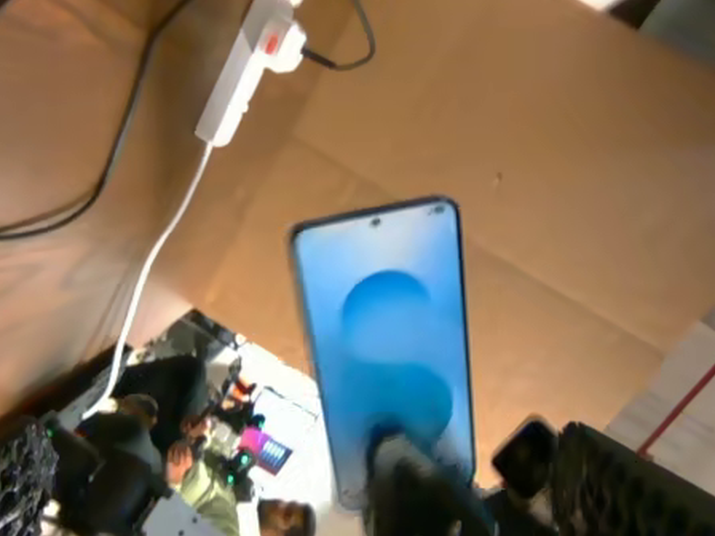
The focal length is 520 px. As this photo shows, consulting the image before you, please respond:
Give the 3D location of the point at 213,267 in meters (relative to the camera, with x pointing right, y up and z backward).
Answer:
(-0.282, 0.002, -0.987)

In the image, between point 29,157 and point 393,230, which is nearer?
point 393,230

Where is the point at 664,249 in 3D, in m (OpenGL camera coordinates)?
(0.519, 0.031, -0.930)

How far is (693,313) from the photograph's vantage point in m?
0.943

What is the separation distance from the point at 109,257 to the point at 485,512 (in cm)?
42.3

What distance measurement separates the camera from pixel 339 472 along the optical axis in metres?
0.264

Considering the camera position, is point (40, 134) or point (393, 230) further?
point (40, 134)

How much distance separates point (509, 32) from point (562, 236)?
0.358 m

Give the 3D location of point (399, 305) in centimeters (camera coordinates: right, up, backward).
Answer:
(1.9, -1.7, -24.2)

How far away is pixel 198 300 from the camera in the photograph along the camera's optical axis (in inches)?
40.22

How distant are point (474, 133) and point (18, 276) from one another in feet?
2.495

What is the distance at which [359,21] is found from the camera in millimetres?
904

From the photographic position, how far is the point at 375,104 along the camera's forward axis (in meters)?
0.930

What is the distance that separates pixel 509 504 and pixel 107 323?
0.509m

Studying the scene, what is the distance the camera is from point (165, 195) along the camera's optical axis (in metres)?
0.565

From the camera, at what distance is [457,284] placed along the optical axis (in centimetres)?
24.6

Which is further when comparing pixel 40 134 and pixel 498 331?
pixel 498 331

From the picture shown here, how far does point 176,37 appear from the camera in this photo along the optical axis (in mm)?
405

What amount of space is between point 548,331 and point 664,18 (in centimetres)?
54.6

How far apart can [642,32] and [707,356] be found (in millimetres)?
2662

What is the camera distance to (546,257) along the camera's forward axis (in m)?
0.962

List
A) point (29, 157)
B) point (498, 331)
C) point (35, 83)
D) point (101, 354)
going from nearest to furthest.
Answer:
point (35, 83) → point (29, 157) → point (101, 354) → point (498, 331)

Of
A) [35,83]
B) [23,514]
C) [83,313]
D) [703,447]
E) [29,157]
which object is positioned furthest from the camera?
[703,447]
